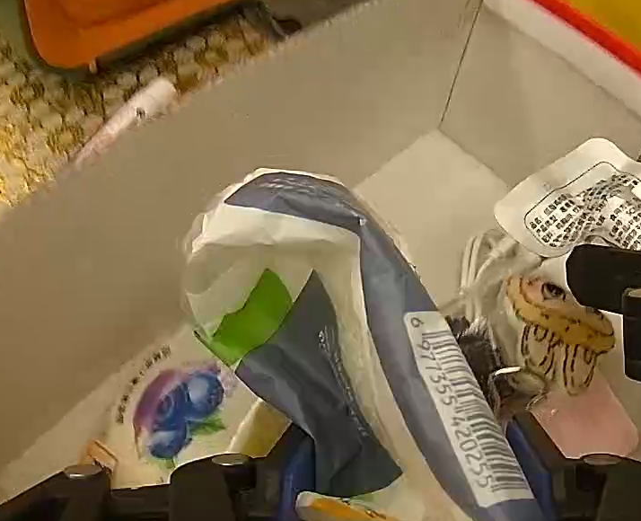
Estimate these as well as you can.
If I'm looking through this camera, how far away is the blue-white bag at <351, 316>? I need it in m. Roughly is fine.
Roughly 0.12m.

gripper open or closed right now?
It's open, with the two fingers spread apart at the bottom of the view.

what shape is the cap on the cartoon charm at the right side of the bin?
It's a rounded dome, like a mushroom or jellyfish top.

Estimate depth: the spot at pixel <204, 7>. I need it in m. Roughly is fine.
Roughly 0.35m from the viewpoint.

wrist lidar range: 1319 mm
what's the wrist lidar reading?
1319 mm

Can you tell how much farther the camera is from the spot at pixel <425, 153> than from the spot at <197, 133>? I need it in m. Roughly is fine.
That's about 0.13m.

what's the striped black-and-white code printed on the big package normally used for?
scanning to identify the product

